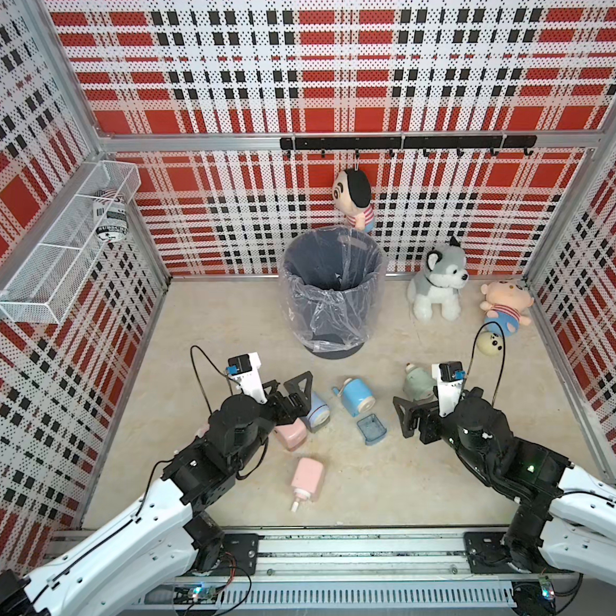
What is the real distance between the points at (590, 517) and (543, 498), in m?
0.055
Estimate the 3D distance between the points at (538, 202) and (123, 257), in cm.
116.0
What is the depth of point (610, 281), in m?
0.933
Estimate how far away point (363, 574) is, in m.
0.740
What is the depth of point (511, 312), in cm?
105.8
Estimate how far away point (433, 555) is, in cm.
76.2
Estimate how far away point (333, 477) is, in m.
0.845
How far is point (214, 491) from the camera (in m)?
0.550
